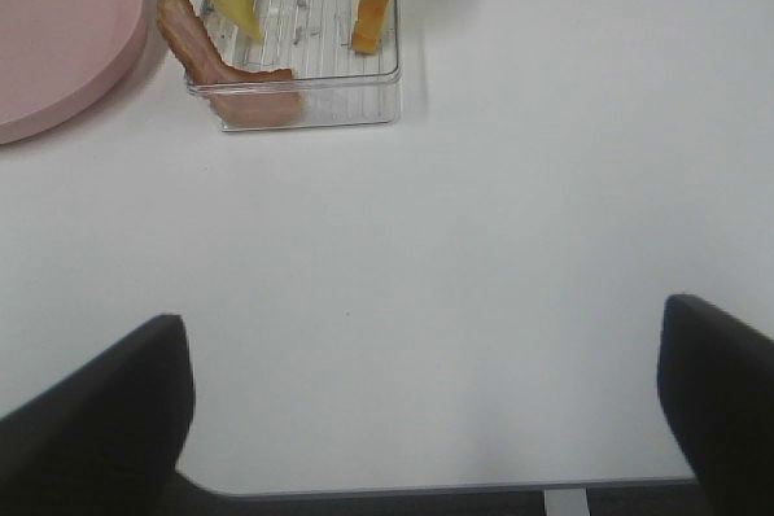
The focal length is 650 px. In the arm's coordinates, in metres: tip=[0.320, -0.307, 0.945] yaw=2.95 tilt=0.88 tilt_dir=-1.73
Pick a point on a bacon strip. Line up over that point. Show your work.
Bacon strip: pixel (183, 30)
Spot straight below the gripper: (424, 471)
Offset right in the picture ≈ -0.140 m
Offset up in the picture ≈ 0.241 m
Picture right, in the arm's axes = (cos(yaw), sin(yaw)) = (cos(2.95), sin(2.95)) = (-0.982, 0.190)
Picture up, in the arm's axes = (-sin(yaw), cos(yaw)) = (-0.190, -0.982)
Move = offset right × picture right + offset up × picture up = -0.140 × (-0.982, 0.190) + 0.241 × (-0.190, -0.982) = (0.092, -0.263) m
Target = tip + move = (0.320, -0.307) + (0.092, -0.263) = (0.412, -0.570) m
Distance to move = √(0.092² + (-0.263)²) = 0.279 m
Lined up before moving (within 0.02 m)? 0.279 ≥ 0.02, so no
